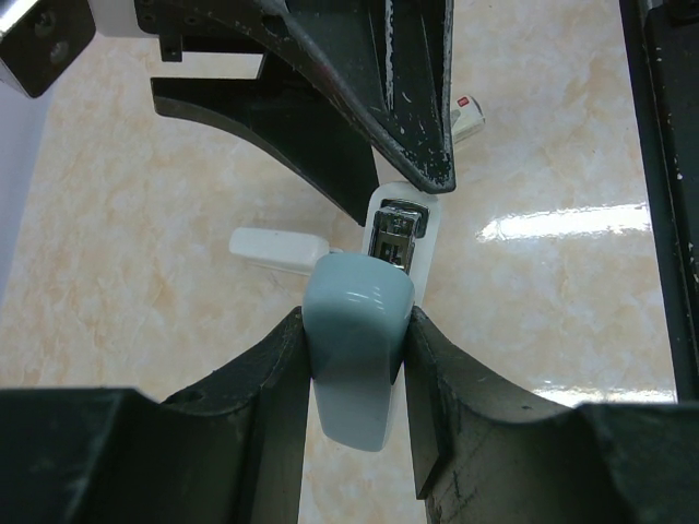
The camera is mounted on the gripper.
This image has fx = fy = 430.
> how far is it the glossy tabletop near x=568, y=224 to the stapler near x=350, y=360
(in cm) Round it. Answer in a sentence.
The glossy tabletop near x=568, y=224 and the stapler near x=350, y=360 sit about 28 cm from each other.
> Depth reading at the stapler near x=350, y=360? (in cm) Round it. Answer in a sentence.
From the lens, the stapler near x=350, y=360 is about 12 cm away.
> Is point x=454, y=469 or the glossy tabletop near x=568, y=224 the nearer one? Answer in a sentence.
In this photo, of point x=454, y=469 and the glossy tabletop near x=568, y=224, the one closer to the camera is point x=454, y=469.
